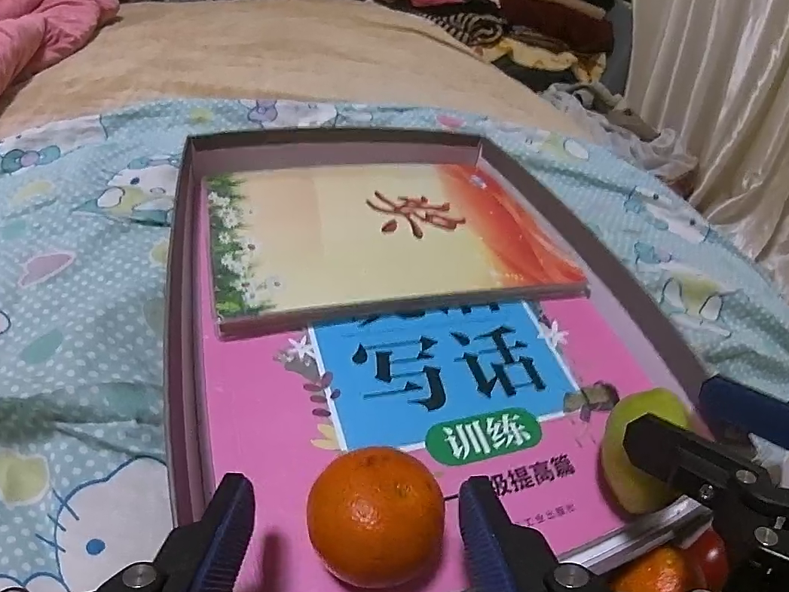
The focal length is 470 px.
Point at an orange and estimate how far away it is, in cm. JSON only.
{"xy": [376, 515], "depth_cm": 11.7}
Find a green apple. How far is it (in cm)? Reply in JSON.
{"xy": [641, 489], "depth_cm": 14.1}
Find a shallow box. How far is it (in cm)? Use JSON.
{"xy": [178, 332], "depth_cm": 16.8}
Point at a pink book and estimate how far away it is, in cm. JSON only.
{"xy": [288, 453], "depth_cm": 16.3}
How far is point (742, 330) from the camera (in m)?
0.251
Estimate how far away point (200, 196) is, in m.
0.253
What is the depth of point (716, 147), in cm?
102.3
